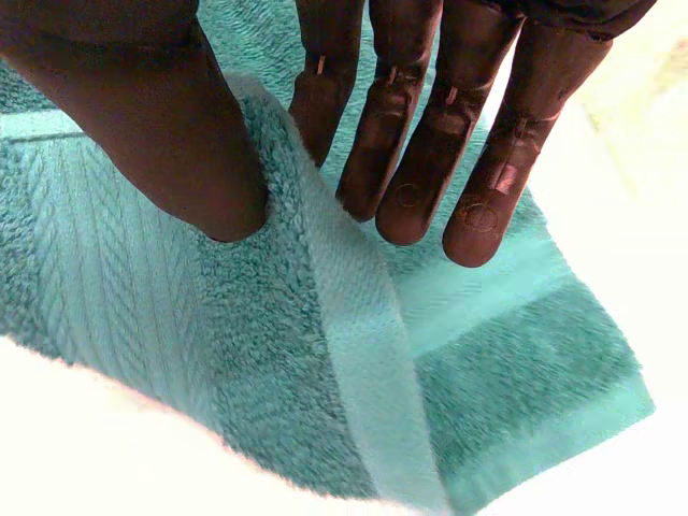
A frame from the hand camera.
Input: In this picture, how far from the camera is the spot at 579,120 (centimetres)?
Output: 53.7 cm
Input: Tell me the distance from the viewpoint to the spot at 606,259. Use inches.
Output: 15.2 in
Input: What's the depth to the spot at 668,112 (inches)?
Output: 19.4 in
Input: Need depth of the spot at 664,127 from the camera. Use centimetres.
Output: 49.5 cm
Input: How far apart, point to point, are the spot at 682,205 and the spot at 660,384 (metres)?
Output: 0.255 m
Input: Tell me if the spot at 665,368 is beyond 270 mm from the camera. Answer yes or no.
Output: yes
